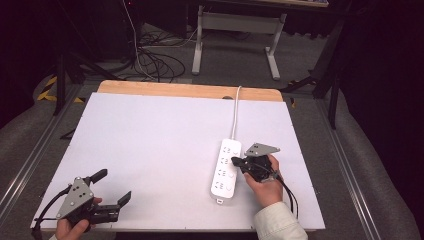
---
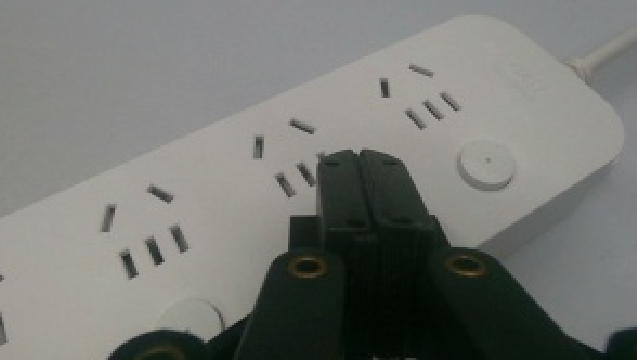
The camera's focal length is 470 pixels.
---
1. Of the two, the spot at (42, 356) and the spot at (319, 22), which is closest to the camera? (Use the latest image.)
the spot at (42, 356)
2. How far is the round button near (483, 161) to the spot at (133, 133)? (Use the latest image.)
11.9cm
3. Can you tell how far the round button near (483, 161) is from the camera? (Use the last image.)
12.4cm
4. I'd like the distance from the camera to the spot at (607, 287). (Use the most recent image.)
14.2cm
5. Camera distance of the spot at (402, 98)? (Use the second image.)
13.6cm
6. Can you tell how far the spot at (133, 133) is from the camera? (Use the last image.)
16.8cm
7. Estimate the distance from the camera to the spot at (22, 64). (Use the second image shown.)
18.5cm
